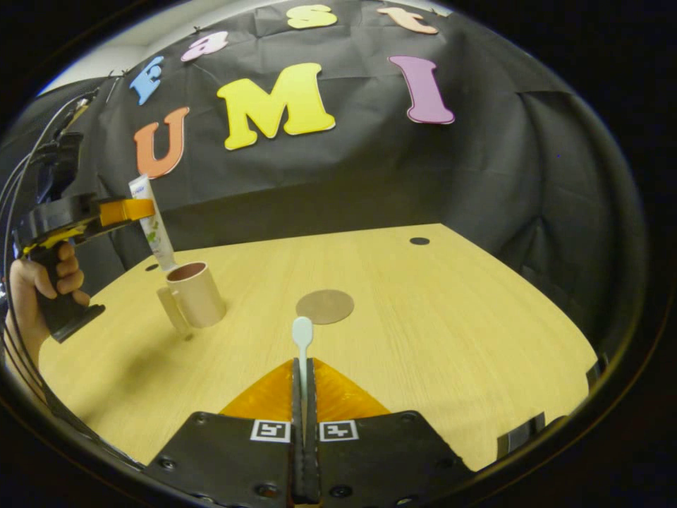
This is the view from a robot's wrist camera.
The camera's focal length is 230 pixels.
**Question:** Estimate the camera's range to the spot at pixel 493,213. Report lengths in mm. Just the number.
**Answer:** 630

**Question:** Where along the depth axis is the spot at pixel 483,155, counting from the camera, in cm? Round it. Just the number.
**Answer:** 55

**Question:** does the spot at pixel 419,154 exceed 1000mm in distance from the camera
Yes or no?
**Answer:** No.

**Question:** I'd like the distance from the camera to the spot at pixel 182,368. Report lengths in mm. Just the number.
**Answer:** 201

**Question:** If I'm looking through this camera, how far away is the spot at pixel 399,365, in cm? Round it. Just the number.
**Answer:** 21

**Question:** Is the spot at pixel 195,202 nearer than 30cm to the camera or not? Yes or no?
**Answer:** No.

